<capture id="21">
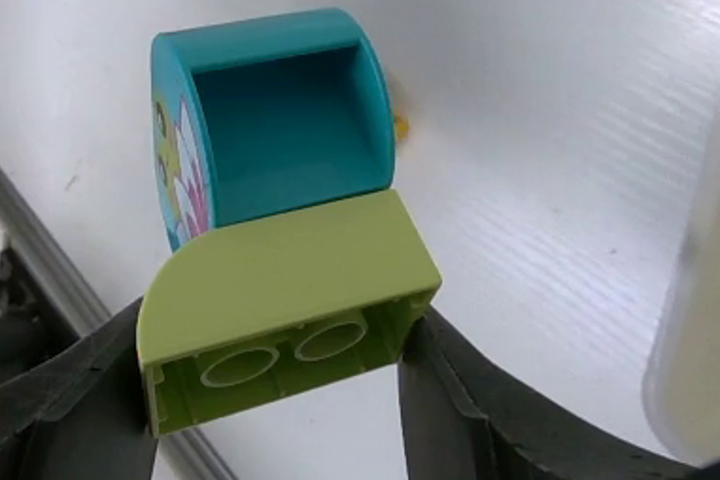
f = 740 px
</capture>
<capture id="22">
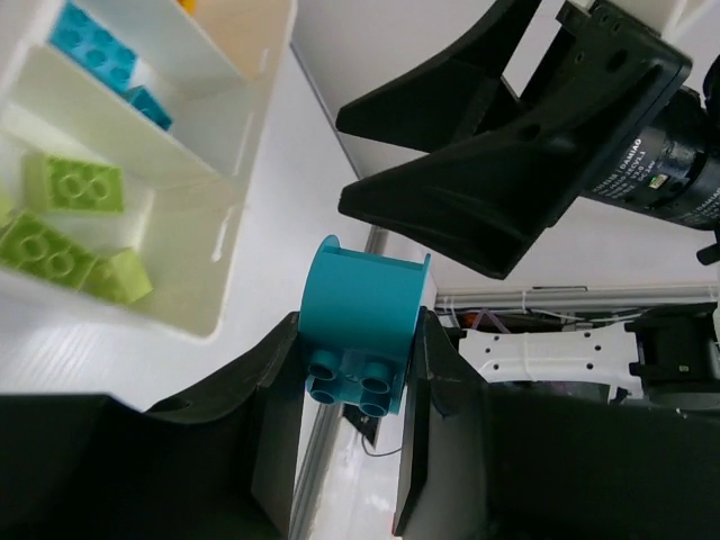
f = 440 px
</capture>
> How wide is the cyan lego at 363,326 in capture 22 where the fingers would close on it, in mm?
Around 31 millimeters, I'd say.
